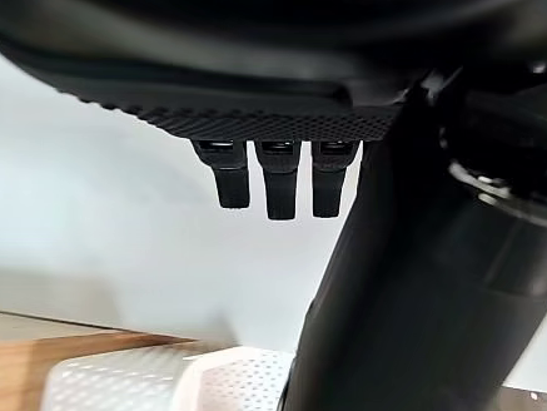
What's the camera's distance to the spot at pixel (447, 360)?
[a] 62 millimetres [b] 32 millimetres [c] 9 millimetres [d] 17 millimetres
[a] 62 millimetres
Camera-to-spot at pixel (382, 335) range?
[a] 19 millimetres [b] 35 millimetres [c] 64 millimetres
[c] 64 millimetres
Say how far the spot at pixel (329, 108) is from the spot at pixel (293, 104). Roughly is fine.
7 millimetres
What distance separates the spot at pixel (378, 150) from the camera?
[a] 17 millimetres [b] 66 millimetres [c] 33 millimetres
[b] 66 millimetres
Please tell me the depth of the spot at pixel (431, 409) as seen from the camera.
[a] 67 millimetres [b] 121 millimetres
[a] 67 millimetres
